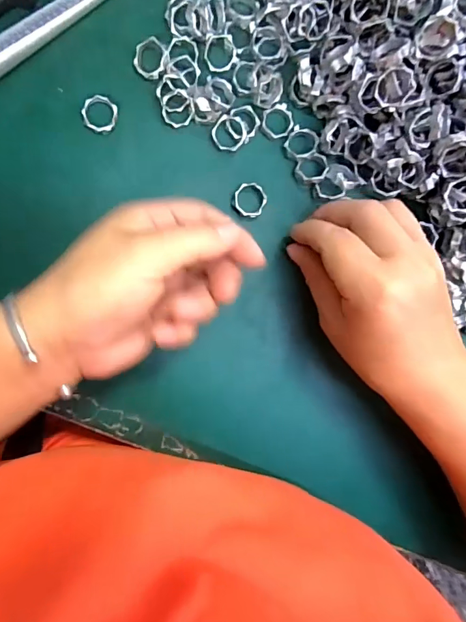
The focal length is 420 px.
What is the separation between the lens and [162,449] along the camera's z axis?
0.884ft

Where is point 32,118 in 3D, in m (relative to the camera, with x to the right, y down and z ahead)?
(-0.125, -0.119, 0.244)

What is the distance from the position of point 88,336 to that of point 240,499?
11.3 cm

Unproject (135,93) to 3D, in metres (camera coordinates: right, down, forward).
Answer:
(-0.063, -0.138, 0.259)

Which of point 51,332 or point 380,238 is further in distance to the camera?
point 380,238

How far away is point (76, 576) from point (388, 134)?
284 millimetres

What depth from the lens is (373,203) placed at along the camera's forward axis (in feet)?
0.798

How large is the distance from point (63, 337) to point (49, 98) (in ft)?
0.543

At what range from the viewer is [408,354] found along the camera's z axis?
0.756 ft

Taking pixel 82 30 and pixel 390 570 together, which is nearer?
pixel 390 570

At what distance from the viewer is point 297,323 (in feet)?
0.954

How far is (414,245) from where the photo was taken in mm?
233

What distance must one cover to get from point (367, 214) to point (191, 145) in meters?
0.117

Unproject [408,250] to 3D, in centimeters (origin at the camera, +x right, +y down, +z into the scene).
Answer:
(8.9, -3.2, 23.0)

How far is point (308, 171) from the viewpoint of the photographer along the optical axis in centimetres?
28.9

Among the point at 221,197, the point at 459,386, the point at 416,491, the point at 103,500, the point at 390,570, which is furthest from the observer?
the point at 416,491

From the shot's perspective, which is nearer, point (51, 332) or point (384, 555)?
point (51, 332)

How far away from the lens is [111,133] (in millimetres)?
257

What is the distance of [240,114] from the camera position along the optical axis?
0.273 m

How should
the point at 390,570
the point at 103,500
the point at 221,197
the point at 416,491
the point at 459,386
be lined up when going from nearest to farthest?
1. the point at 103,500
2. the point at 390,570
3. the point at 459,386
4. the point at 221,197
5. the point at 416,491

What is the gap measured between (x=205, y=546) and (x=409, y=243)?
18.0cm

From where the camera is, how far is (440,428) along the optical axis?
0.242 meters

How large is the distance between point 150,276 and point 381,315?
4.70 inches
